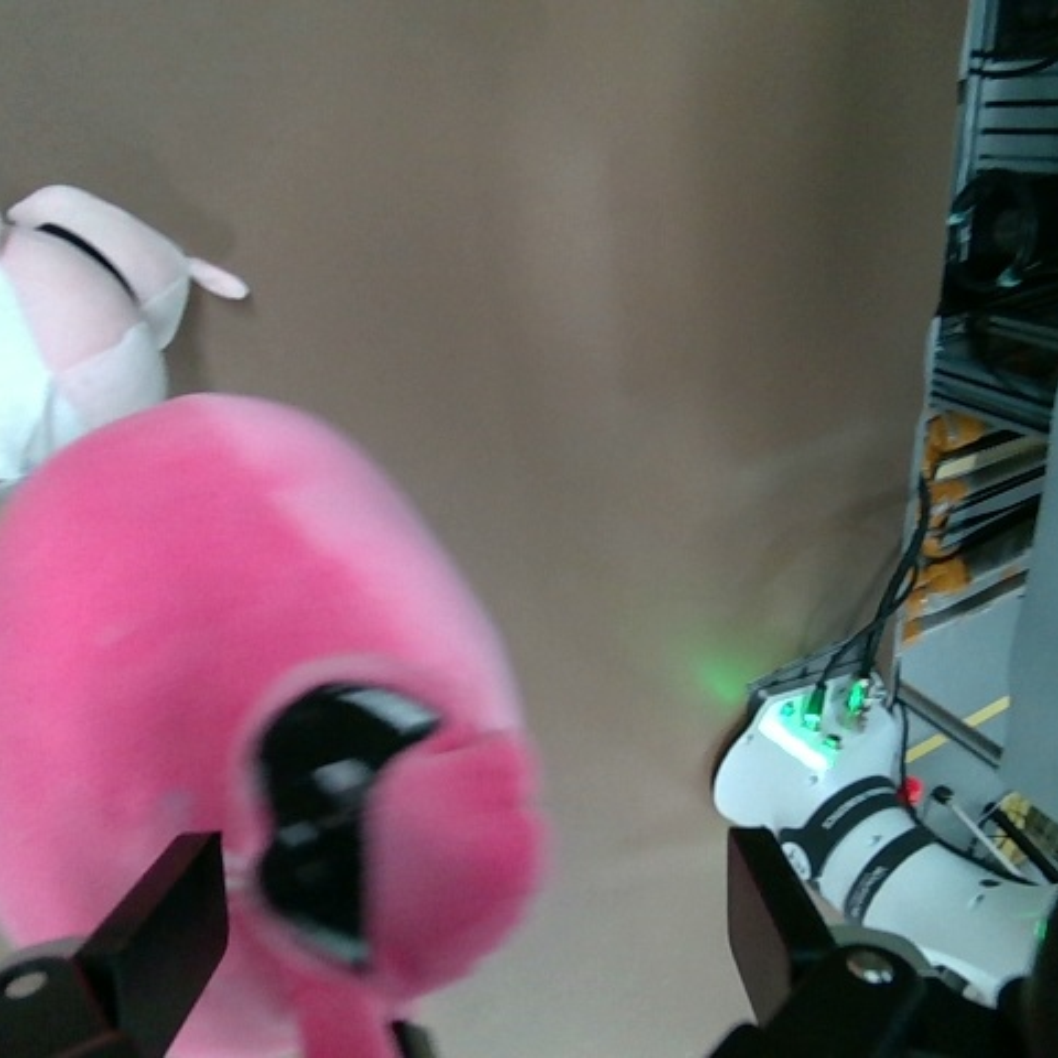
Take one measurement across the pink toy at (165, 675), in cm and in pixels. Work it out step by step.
True span ≈ 14.1 cm
Endpoints: (1, 514), (467, 971)
Span in the image = sqrt((467 - 1)^2 + (971 - 514)^2) = 653 px
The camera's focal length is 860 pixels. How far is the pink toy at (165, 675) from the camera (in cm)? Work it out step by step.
Depth = focal length * true span / span in the image = 860 * 14.1 / 653 = 18.6 cm
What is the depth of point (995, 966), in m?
0.630
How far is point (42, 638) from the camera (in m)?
0.173
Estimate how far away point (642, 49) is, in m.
0.538
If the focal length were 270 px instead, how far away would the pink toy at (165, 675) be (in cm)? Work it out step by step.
Depth = focal length * true span / span in the image = 270 * 14.1 / 653 = 5.8 cm
